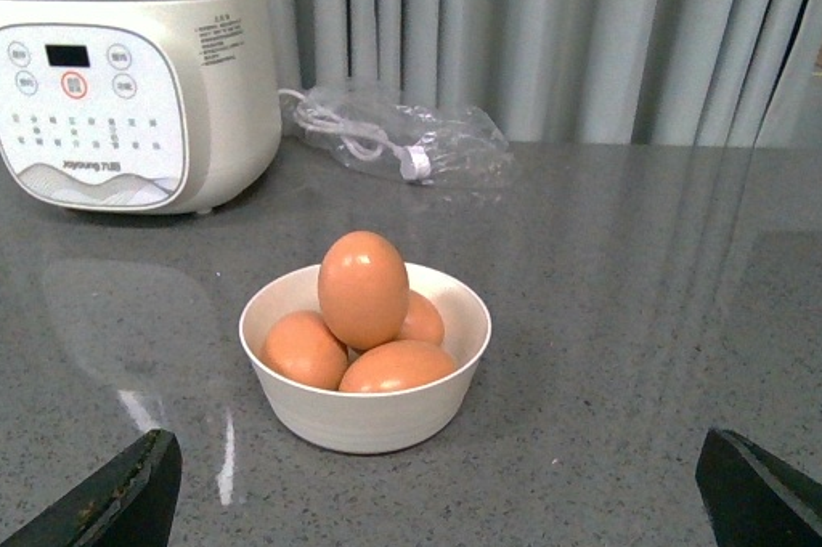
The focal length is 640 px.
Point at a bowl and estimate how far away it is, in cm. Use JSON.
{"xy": [358, 424], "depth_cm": 26.9}
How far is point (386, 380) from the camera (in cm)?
27.2
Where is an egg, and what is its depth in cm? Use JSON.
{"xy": [362, 279], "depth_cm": 28.1}
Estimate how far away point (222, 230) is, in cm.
50.5
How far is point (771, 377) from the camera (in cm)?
34.1
